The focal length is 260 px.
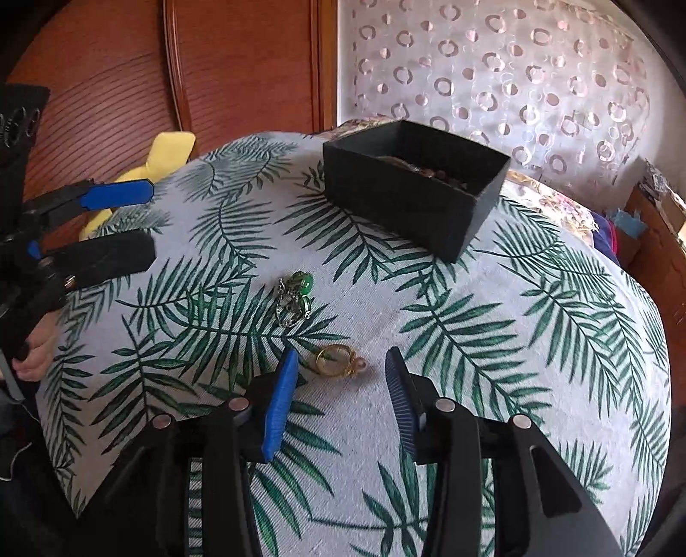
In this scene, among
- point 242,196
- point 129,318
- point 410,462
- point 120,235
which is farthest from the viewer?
point 242,196

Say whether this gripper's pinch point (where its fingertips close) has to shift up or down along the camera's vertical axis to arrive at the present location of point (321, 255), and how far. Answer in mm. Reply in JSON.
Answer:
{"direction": "up", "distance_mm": 60}

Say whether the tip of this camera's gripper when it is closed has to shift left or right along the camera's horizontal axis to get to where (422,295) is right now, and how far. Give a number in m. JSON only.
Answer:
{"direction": "right", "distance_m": 0.049}

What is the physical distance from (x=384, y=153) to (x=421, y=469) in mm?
270

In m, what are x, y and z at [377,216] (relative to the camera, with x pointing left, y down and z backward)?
(-0.028, -0.057, -0.199)

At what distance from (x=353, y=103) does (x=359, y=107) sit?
2.69 inches

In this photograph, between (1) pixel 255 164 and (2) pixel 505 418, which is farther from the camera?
(1) pixel 255 164

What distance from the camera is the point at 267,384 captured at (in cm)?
9.0

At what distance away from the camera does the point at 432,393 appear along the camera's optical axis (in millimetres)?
84

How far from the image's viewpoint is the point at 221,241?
198mm

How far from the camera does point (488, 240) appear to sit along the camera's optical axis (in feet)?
0.641

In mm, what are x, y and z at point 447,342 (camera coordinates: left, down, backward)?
(-59, 30, -138)

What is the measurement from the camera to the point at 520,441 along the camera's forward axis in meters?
0.055

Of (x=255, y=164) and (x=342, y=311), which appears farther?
(x=255, y=164)

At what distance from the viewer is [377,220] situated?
0.660 ft

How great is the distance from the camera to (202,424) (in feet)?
0.227

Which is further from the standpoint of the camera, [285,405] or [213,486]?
[285,405]

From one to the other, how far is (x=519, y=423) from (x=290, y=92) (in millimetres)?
1289

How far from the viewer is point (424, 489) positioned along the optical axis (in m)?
0.089

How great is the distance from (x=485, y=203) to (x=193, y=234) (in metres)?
0.240

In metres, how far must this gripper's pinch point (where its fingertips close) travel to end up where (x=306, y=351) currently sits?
0.022

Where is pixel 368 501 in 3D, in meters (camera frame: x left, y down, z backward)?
(-0.011, 0.093, -0.087)

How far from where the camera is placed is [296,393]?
121 millimetres

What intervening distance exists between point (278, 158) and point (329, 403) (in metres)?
0.296

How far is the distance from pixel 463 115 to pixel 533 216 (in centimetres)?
181.3

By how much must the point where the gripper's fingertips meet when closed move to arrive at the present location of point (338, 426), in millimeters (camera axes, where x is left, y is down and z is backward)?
(3, 27, 18)

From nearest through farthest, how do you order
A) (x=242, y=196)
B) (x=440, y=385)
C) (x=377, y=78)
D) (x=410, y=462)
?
(x=410, y=462) < (x=440, y=385) < (x=242, y=196) < (x=377, y=78)
